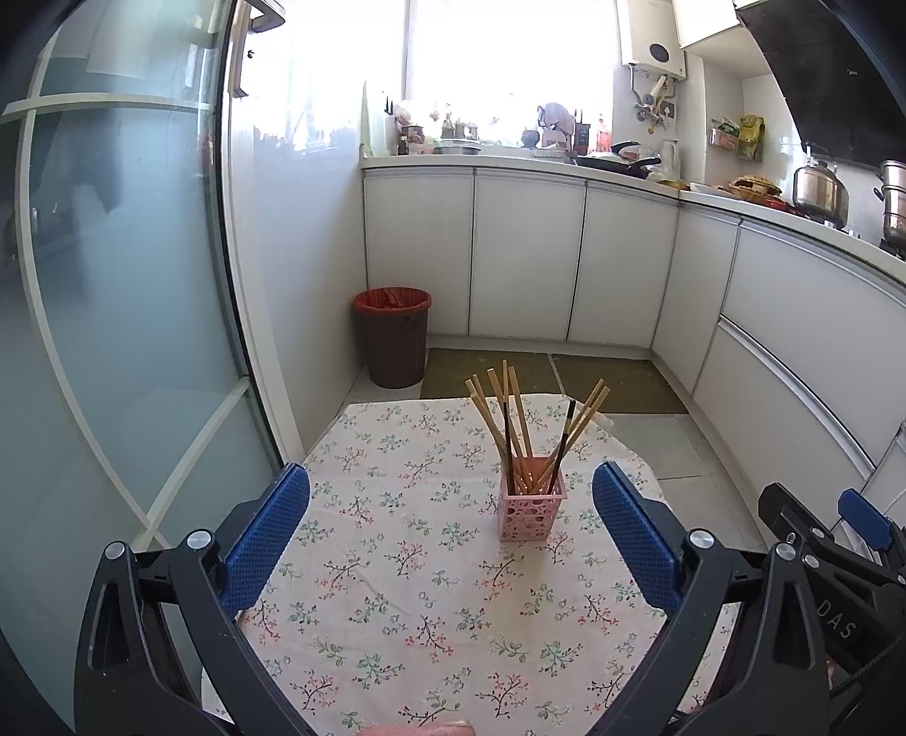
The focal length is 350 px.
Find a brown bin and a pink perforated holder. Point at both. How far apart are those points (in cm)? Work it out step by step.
Brown bin: pixel (392, 337), depth ≈ 110.4 cm
Pink perforated holder: pixel (531, 507), depth ≈ 39.2 cm
Gap across the image ≈ 39.4 cm
Depth gap = 110.4 − 39.2 = 71.2 cm
Total distance = √(gap across the image² + depth gap²) = √(39.4² + 71.2²) = 81.4 cm
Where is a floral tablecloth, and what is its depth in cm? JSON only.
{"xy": [397, 567], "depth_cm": 39.2}
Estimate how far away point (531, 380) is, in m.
1.276
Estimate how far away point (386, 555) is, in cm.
40.6
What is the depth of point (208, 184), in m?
0.291
